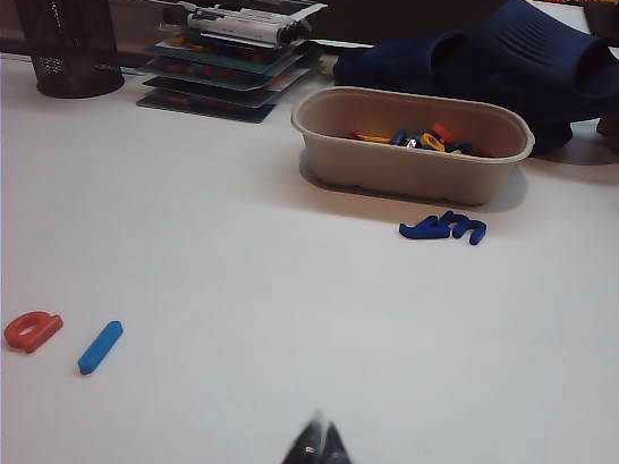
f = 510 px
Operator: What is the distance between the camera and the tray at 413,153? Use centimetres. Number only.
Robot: 37.3
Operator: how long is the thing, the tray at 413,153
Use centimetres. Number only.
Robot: 16.2
